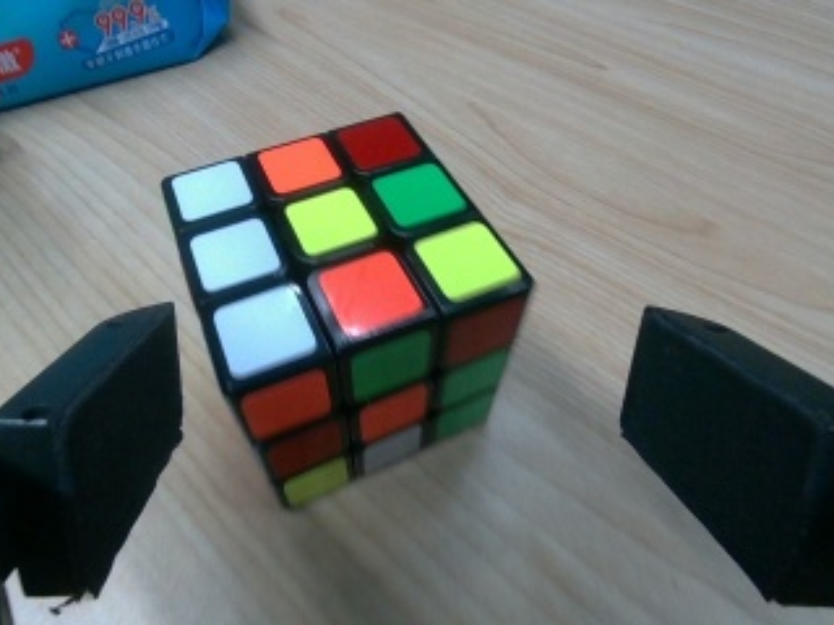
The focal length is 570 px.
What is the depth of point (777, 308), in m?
0.158
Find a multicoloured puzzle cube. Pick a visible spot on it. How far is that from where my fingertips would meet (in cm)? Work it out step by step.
Where the fingertips would meet: at (390, 345), depth: about 11.2 cm
Multicoloured puzzle cube: at (360, 279), depth: about 9.7 cm
Ahead = object depth - fingertip depth = 9.7 - 11.2 = -1.5 cm
Right of the fingertips: about -0.6 cm
Down from the fingertips: about -1.2 cm
Total distance = sqrt(ahead^2 + right^2 + down^2) = sqrt((-1.5)^2 + (-0.6)^2 + (-1.2)^2) = 2.0 cm
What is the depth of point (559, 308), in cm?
16.2
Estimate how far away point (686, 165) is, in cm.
19.5
